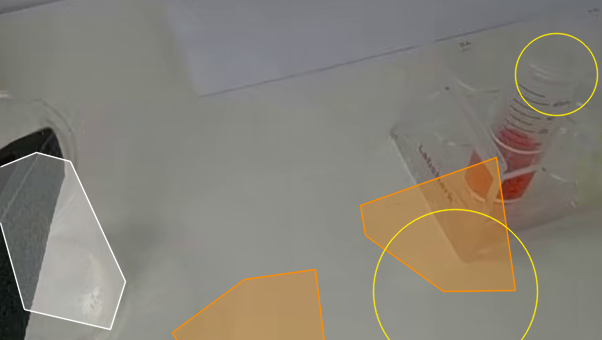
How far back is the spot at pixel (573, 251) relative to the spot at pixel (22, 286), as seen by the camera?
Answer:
The spot at pixel (573, 251) is 27.0cm farther back.
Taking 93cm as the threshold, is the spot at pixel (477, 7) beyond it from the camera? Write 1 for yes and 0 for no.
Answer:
0
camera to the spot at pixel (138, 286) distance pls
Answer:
35.2cm.
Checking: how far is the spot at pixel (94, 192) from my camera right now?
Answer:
38.3cm, roughly.
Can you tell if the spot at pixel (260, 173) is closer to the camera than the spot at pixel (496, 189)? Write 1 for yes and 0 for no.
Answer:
0
